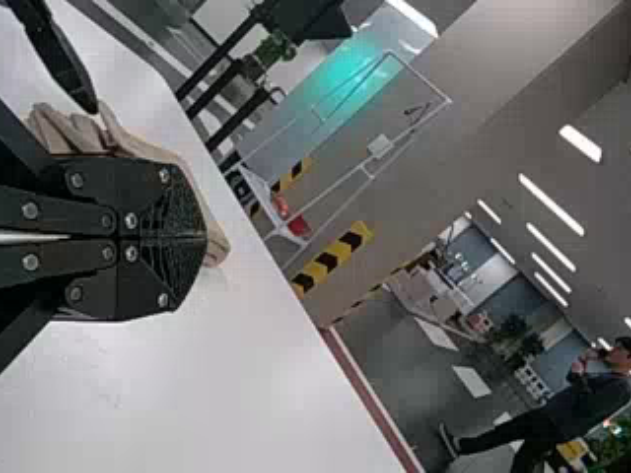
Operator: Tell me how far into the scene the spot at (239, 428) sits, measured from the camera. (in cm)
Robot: Looks like 39.2 centimeters.
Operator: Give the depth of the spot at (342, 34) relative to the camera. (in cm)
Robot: Around 242.7 centimeters.
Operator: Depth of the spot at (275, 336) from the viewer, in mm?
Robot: 574 millimeters.
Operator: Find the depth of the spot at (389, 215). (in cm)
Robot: The spot at (389, 215) sits about 243.8 centimeters away.
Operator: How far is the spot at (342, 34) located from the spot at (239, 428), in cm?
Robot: Around 244.0 centimeters, point to point.
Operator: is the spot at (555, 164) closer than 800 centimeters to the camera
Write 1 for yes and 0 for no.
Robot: 1
